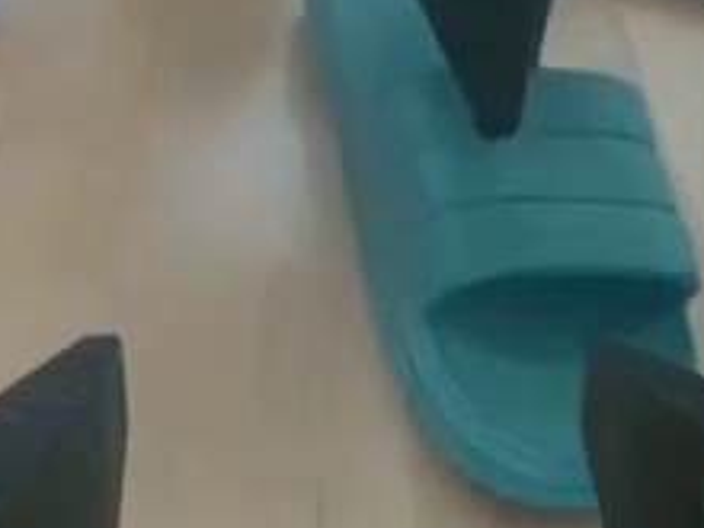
(1) Report the depth value at the spot at x=580, y=203. [cm]
Solution: 32.2
(2) Find the distance between the spot at x=510, y=321 and the camera. [cm]
Solution: 32.3
(3) distance camera the spot at x=177, y=184
[cm]
Solution: 35.4
(4) Quick one: depth of the spot at x=520, y=24 (cm)?
Solution: 30.1
(5) The spot at x=446, y=516 or the spot at x=264, y=88: which one is farther away from the camera?
Solution: spot at x=264, y=88
(6) what is distance of the spot at x=456, y=449 to the camera
[cm]
Solution: 30.1
